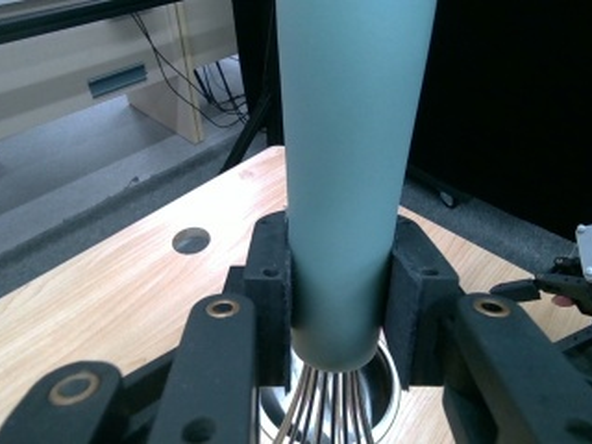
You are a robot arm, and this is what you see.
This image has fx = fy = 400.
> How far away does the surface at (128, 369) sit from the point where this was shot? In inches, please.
15.5 inches
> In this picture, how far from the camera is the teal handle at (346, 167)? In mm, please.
72 millimeters
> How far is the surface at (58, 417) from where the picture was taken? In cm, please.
5.0 centimeters
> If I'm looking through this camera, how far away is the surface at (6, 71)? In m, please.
1.113 meters
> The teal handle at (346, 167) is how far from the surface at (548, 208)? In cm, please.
133.4 centimeters
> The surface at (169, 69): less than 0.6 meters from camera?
nope
